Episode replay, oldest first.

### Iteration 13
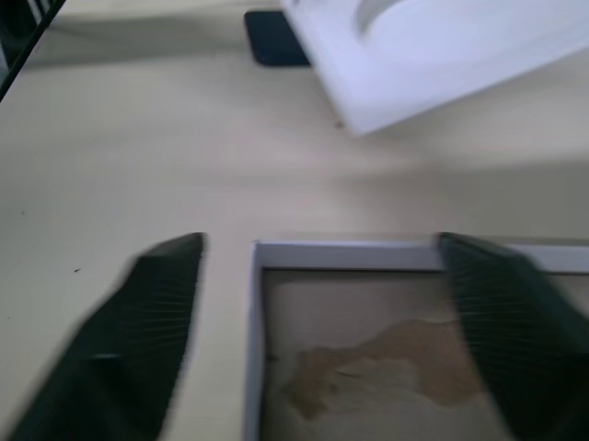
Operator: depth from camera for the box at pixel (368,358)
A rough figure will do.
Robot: 13 cm.
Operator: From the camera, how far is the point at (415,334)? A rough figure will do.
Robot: 14 cm or so.

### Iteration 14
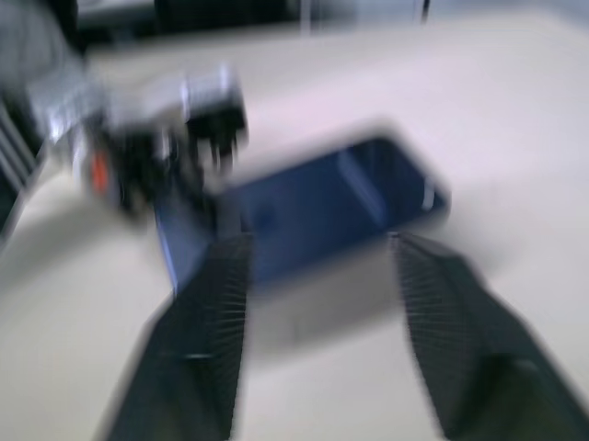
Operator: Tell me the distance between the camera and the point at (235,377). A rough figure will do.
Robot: The camera is 7 cm from the point at (235,377).
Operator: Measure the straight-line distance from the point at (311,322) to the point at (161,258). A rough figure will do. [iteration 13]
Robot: About 8 cm apart.
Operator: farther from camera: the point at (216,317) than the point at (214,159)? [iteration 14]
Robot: no
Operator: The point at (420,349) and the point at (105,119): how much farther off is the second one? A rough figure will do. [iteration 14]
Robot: I'd say 15 cm.
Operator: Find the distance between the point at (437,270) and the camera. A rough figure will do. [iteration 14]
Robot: Close to 8 cm.
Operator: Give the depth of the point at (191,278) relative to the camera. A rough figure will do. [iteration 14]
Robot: 7 cm.
